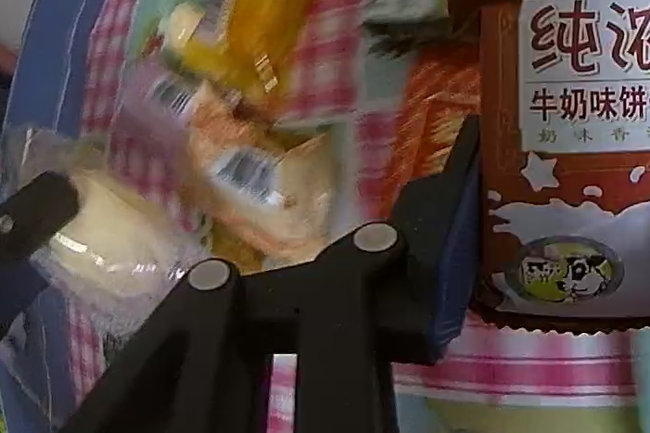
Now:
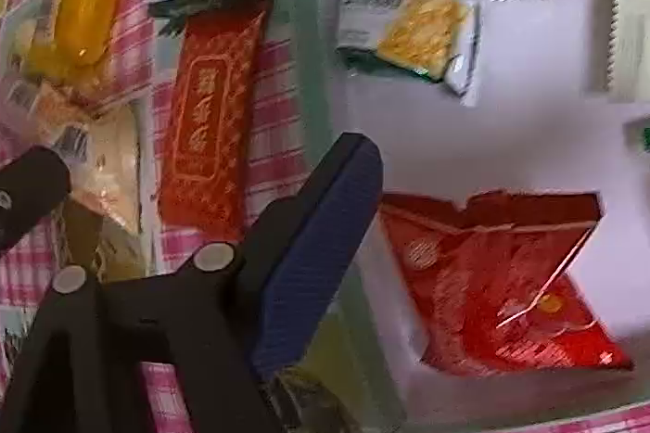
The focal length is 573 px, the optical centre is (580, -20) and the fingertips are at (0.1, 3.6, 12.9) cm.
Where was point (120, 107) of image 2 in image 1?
[311, 132]
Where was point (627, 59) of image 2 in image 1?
out of view
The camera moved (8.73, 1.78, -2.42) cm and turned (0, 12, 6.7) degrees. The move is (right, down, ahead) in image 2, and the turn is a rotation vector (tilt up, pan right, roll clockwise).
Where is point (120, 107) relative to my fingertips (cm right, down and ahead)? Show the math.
Same point in image 1: (311, 132)
Lens distortion: too large to triangulate
Estimated depth ≈ 21.8 cm
Right of the camera ≈ -23.7 cm
Down from the camera ≈ 6.5 cm
From the fingertips = (right, down, depth) - fingertips = (-23.7, 6.5, 21.8) - (0.1, 3.6, 12.9) = (-23.8, 2.9, 8.9) cm
Between the fingers? no
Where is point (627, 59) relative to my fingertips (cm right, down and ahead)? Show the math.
Same point in image 1: out of view, so can't triangulate
Estimated depth ≈ 19.0 cm
Right of the camera = (x - centre x) * depth / focal length = (627 - 580) * 19.0 / 573 = 1.6 cm
Down from the camera = (y - centre y) * depth / focal length = (59 - (-20)) * 19.0 / 573 = 2.6 cm
From the fingertips = (right, down, depth) - fingertips = (1.6, 2.6, 19.0) - (0.1, 3.6, 12.9) = (1.5, -1.0, 6.1) cm
Between the fingers? no
